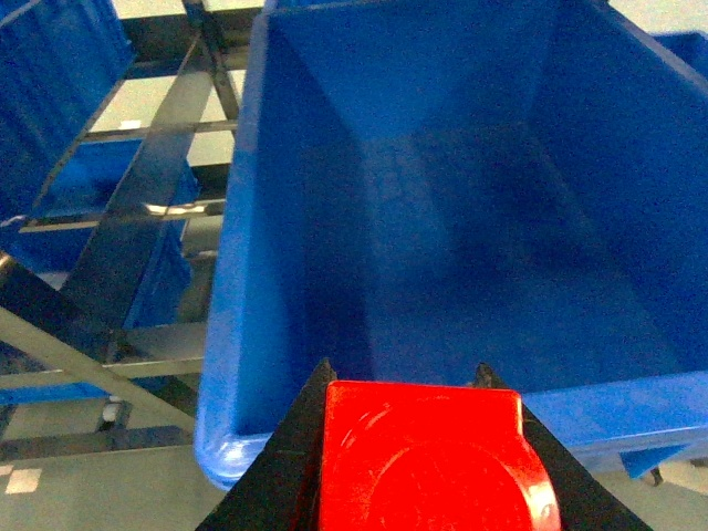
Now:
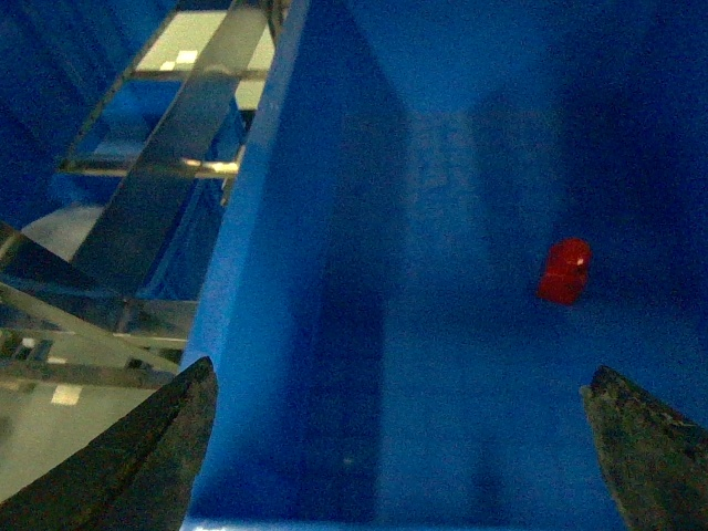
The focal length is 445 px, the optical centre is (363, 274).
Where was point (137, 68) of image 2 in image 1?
[92, 130]
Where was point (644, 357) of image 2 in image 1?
[592, 310]
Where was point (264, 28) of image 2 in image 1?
[211, 88]
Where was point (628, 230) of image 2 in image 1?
[561, 213]
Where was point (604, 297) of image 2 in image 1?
[551, 267]
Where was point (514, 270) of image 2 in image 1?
[472, 256]
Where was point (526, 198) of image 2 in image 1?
[471, 198]
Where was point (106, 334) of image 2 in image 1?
[95, 366]
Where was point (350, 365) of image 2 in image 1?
[340, 354]
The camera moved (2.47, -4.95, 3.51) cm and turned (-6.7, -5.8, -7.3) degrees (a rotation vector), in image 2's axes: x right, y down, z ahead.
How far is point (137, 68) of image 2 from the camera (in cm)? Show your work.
Match in image 1: (92, 130)
Lens distortion: small
With the camera's turn undone = (92, 130) rotated by (6.7, 5.8, 7.3) degrees = (162, 49)
Parallax in x = 162 - 137 = 25 px
Pixels from centre = 162 - 363 = -201 px
Depth = (focal length · move right - pixels from centre · move ahead) / parallax = (445 · 2.47 - (-201) · 3.51) / 25 = (1099.15 - (-705.51)) / 25 = 1804.66 / 25 = 72.2 cm
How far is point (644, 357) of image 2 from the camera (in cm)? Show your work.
Match in image 1: (592, 310)
Lens distortion: small
With the camera's turn undone = (592, 310) rotated by (6.7, 5.8, 7.3) degrees = (647, 292)
Parallax in y = 292 - 357 = -65 px
Pixels from centre = 292 - 274 = 18 px
Depth = (focal length · move down - pixels from centre · move ahead) / parallax = (445 · (-4.95) - 18 · 3.51) / (-65) = (-2202.75 - 63.18) / (-65) = -2265.93 / (-65) = 34.9 cm
